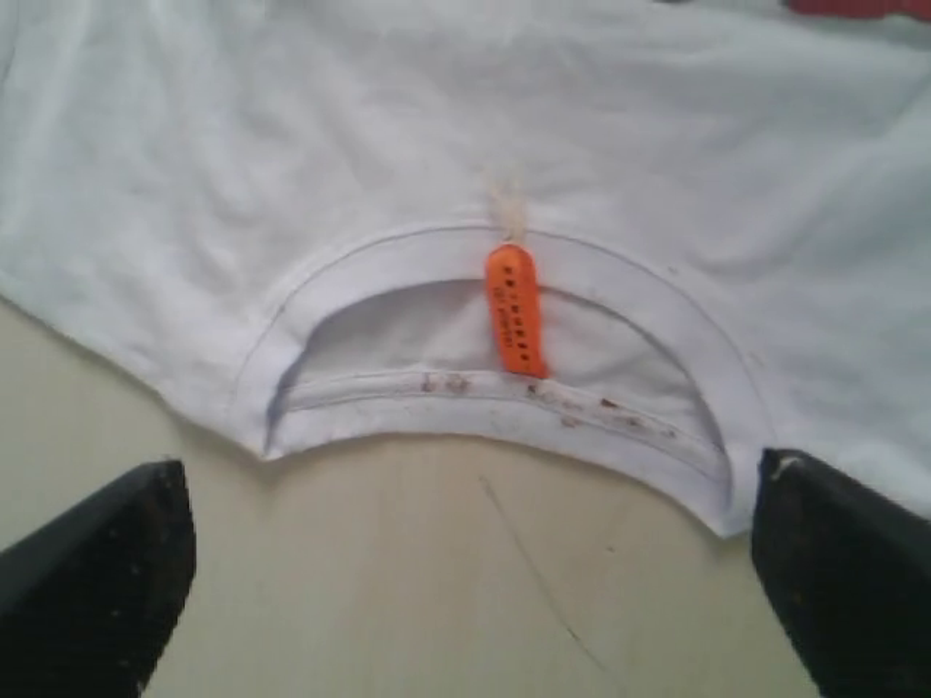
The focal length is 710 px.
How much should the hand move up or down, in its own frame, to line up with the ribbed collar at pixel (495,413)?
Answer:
0.055 metres down.
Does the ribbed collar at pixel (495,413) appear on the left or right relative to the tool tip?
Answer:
Right.
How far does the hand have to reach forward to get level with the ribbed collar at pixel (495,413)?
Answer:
0.135 metres.
